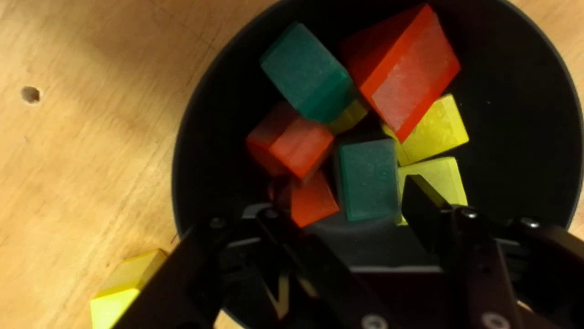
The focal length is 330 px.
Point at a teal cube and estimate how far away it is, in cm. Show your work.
Location: (303, 69)
Opposite edges: (275, 41), (342, 111)
Size in pixels = √((342 - 275)² + (111 - 41)²) = 97 px
Actual size ≈ 3.9 cm
Depth = focal length · actual size / size in pixels = 330 · 3.9 / 97 = 13.3 cm
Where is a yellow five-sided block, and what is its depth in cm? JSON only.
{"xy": [439, 169], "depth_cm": 16.1}
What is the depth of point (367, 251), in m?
0.20
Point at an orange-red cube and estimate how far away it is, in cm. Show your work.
Location: (402, 63)
Opposite edges: (381, 22), (428, 108)
Size in pixels = √((428 - 381)² + (108 - 22)²) = 98 px
Actual size ≈ 4.1 cm
Depth = focal length · actual size / size in pixels = 330 · 4.1 / 98 = 13.8 cm
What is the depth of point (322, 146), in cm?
14.4
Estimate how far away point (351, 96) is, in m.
0.14
